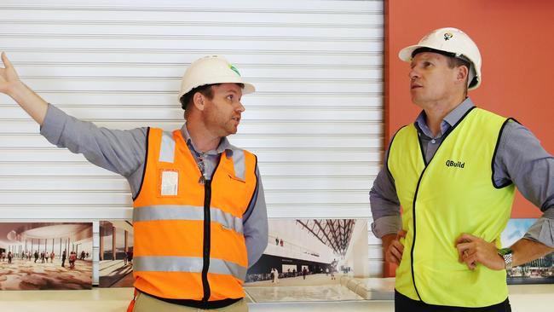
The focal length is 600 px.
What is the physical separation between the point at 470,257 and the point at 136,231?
133 cm

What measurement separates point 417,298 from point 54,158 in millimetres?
2456

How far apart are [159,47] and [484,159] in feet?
7.44

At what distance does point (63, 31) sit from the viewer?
370 centimetres

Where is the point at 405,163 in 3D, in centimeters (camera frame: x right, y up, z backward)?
(52, -3, -242)

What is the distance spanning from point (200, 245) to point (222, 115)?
0.56 meters

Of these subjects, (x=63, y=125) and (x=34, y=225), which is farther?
(x=34, y=225)

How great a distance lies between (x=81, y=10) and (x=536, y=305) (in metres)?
3.14

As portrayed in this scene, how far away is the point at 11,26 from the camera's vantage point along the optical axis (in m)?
3.68

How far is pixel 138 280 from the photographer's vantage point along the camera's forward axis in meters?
2.46

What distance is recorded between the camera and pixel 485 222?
218 centimetres

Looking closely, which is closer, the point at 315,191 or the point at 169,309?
the point at 169,309

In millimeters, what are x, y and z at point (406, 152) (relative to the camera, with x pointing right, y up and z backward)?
(531, 16, -2449)

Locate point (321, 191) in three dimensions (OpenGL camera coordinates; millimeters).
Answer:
(285, -225, -3789)

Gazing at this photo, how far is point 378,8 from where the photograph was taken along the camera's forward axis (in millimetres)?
3836

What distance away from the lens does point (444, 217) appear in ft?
7.27

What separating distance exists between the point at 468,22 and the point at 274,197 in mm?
1633

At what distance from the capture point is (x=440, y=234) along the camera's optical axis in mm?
2225

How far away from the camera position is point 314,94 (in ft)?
12.5

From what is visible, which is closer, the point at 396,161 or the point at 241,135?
the point at 396,161

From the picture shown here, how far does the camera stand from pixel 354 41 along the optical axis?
3.83m
